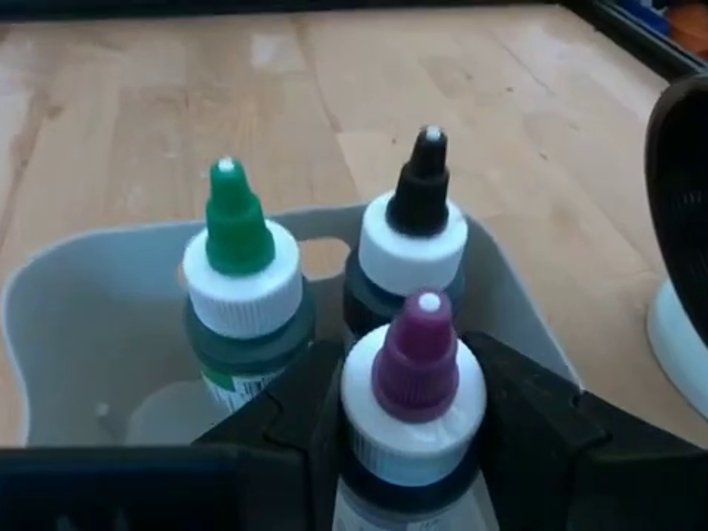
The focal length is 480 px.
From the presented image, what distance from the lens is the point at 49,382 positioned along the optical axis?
13.7 centimetres

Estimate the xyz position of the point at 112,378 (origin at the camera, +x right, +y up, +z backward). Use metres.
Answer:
(-0.085, -0.040, -0.167)

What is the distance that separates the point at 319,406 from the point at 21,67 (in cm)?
41.6

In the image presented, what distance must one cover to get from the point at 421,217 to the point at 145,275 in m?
0.09

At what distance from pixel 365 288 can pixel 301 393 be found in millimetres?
60

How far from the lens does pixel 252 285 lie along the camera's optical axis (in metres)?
0.11

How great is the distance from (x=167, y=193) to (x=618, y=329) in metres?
0.25

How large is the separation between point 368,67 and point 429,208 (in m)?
0.32

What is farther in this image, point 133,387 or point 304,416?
point 133,387

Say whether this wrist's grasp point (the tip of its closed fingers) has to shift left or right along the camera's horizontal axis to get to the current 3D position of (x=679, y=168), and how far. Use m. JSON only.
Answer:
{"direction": "right", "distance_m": 0.114}

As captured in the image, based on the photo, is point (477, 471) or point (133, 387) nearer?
point (477, 471)

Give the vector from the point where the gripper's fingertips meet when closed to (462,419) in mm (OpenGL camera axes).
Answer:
(7, -7, 28)

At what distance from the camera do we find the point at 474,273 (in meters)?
0.15

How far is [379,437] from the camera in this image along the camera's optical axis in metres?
0.08

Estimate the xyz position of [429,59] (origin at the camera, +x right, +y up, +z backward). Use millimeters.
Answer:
(65, 176, -409)

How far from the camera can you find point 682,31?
223.0 centimetres

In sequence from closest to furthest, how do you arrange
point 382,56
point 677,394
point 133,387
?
point 133,387 → point 677,394 → point 382,56

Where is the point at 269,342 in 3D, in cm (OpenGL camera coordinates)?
(-2.1, -1.9, -11.7)

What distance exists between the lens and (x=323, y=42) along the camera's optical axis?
418 millimetres

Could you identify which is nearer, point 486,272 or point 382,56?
point 486,272

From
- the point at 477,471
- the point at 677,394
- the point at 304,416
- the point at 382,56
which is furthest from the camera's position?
the point at 382,56

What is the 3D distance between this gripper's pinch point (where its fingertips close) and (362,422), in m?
0.03

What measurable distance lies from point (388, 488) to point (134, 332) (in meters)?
0.11

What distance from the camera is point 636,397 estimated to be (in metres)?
0.21

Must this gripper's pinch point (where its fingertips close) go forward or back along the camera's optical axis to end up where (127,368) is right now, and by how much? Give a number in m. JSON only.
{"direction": "forward", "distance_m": 0.062}

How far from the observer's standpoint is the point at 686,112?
0.16 metres

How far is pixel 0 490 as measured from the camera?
36 mm
